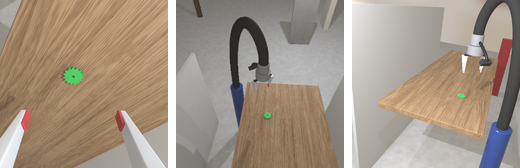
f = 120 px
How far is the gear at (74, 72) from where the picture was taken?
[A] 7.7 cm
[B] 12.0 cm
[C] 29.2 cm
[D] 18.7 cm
C

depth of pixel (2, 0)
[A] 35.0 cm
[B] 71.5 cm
B

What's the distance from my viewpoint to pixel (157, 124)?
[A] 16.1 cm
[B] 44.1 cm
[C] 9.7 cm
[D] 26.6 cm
B

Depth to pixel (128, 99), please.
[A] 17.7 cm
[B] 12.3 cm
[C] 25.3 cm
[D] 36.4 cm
D

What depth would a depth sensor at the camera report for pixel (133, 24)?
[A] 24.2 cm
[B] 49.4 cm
A

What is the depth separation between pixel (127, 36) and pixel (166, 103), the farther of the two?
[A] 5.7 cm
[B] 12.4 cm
B

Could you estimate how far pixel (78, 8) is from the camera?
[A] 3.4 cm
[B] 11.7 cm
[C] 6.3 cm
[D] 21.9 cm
D

